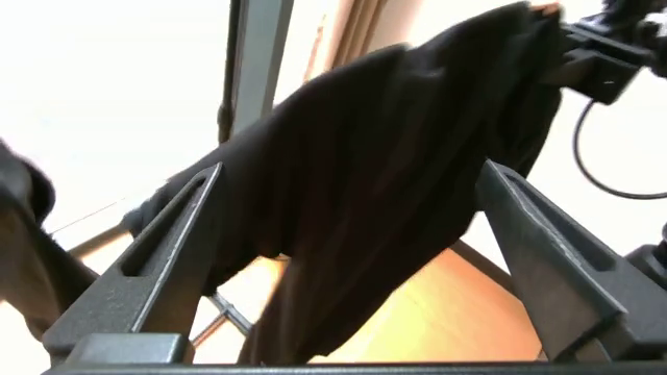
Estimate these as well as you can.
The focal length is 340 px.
Length of the straight line joining point (263, 80) and point (16, 116) (millimeters)? Return JSON.

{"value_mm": 735}

Any idea how far point (612, 165) is from point (421, 334) (millimeters)? Return JSON.

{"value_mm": 917}

Can you tell how far point (642, 153) is from the camera (millimeters)? Return JSON.

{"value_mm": 1095}

How far does the camera sit from point (421, 334) (millimeters)? Return JSON.

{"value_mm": 1309}

Give the depth of point (136, 57) relative to the camera. I need it in millimeters. Return JSON.

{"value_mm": 1059}

From where this photo was taken, how far away is point (16, 116) (millimeters)? Return JSON.

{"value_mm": 913}

